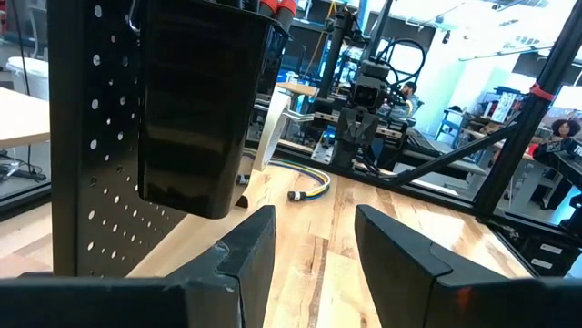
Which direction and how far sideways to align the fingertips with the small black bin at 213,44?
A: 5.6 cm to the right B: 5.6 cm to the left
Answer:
B
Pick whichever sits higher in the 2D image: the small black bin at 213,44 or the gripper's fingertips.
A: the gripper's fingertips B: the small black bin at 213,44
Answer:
B
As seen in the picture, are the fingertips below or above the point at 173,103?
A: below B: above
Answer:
A
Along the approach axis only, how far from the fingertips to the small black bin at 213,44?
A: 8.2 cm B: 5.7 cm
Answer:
A
